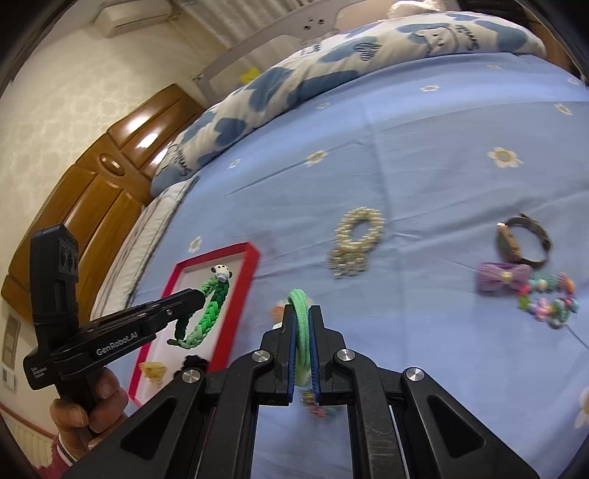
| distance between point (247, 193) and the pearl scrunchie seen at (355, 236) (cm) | 30.6 |
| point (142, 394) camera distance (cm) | 27.2 |
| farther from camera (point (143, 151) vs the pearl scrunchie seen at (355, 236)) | point (143, 151) |
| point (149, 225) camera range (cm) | 66.8 |
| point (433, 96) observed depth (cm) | 33.8 |
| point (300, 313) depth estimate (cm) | 11.0 |
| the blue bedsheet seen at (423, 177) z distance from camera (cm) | 24.7 |
